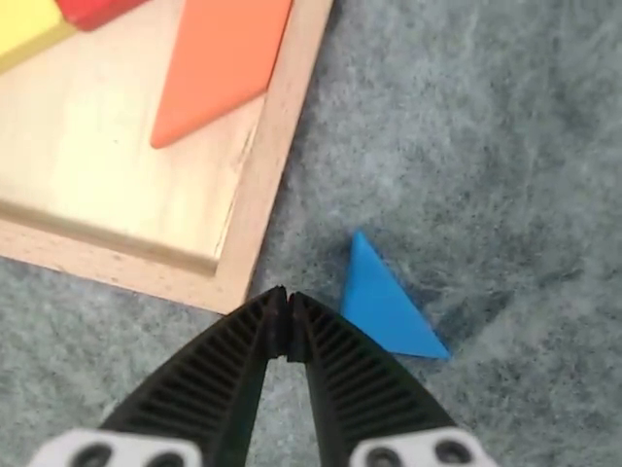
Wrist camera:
Q: Please determine how far apart point <157, 136> and point <353, 148> are.
a: 27 mm
b: 217 mm
c: 108 mm
d: 54 mm
A: d
Q: Is it more than 56 mm from the camera to point <151, 108>?
a: Yes
b: No
A: a
Q: ok so the light blue triangle @ <389, 307> and point <184, 453>, which one is further away from the camera in this shot
a: the light blue triangle @ <389, 307>
b: point <184, 453>
A: a
Q: What is the distance between the camera and point <538, 73>?
a: 191 mm
b: 129 mm
A: b
Q: need distance point <542, 76> to the light blue triangle @ <389, 307>
a: 40 mm
b: 81 mm
A: b
Q: How far from the camera would you say point <542, 76> is?
a: 75 mm
b: 221 mm
c: 44 mm
d: 129 mm
A: d
Q: Taking 200 mm as the threshold, is point <353, 148> beyond it from the camera?
a: No
b: Yes
A: a
Q: At what distance from the camera does point <412, 151> appear?
a: 13 mm
b: 130 mm
c: 61 mm
d: 29 mm
A: b
